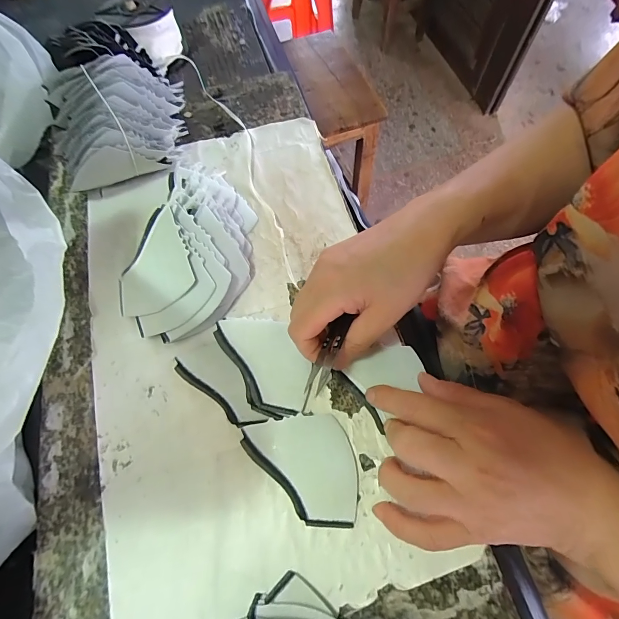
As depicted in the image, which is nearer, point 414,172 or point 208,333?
point 208,333

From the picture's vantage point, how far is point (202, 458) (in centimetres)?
26.1

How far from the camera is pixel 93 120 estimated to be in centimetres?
31.6

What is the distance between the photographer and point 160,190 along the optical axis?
0.372m

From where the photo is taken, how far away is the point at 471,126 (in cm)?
147.1

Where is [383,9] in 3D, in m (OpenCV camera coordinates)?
(0.354, -1.434, 1.678)

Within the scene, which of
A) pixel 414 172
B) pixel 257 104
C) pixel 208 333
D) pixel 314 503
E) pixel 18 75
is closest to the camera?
pixel 314 503

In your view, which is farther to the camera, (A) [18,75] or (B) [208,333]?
(A) [18,75]

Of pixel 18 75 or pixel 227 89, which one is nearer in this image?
pixel 18 75

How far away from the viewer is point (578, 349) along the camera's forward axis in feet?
0.777

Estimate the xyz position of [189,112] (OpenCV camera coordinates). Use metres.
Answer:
(-0.144, -0.236, 0.420)

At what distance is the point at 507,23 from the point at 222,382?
1.600 m

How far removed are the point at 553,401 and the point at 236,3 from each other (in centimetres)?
67.4

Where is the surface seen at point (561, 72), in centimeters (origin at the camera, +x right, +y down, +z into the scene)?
(109.7, -103.2, 153.3)

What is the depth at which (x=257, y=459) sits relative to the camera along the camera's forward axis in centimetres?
26.0

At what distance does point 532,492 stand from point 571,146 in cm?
25.1

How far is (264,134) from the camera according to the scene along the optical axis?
0.402m

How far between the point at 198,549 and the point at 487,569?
0.192 m

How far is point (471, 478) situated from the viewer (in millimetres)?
204

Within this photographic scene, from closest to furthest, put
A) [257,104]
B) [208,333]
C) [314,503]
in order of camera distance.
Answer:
[314,503]
[208,333]
[257,104]

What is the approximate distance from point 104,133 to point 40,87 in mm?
110

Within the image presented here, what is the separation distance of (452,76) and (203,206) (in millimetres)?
1774

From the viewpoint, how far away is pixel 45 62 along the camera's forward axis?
35.2 centimetres
